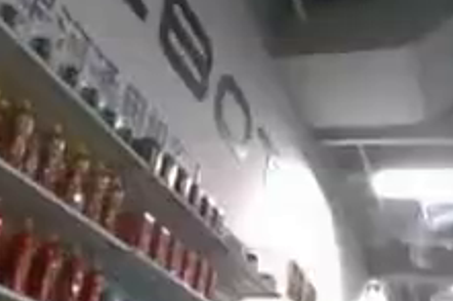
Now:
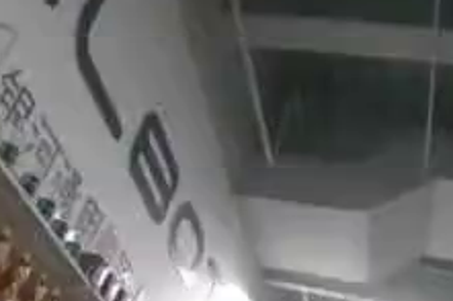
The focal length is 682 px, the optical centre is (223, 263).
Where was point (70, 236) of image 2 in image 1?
[120, 123]
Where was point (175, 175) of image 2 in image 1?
[208, 48]
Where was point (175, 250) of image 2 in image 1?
[223, 126]
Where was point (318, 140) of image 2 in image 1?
out of view
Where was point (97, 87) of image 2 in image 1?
out of view
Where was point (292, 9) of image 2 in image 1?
out of view
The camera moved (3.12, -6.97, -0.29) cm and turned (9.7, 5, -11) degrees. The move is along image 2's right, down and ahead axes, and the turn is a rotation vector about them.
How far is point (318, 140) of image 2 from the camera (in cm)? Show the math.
Same point in image 1: out of view, so can't triangulate
Depth by eye ≈ 495.3 cm
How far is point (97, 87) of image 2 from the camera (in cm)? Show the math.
Same point in image 1: out of view, so can't triangulate
Depth by eye ≈ 292.8 cm
